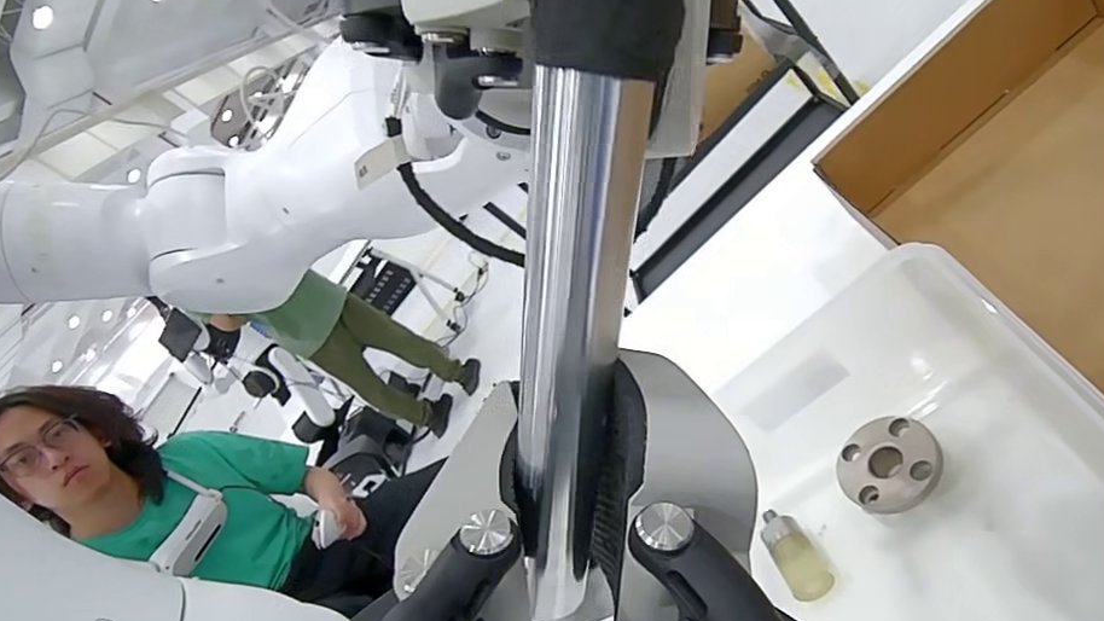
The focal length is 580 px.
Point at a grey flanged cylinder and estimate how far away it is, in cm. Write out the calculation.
Position in the image: (890, 459)
Endpoints: (853, 501), (925, 429)
Size in the image = √((925 − 853)² + (501 − 429)²) = 102 px
True size ≈ 5.5 cm
Distance from the camera = focal length × true size ÷ size in the image = 580 × 5.5 ÷ 102 = 31.3 cm
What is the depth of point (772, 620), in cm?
7.2
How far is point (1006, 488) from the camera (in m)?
0.28
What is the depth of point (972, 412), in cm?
31.2
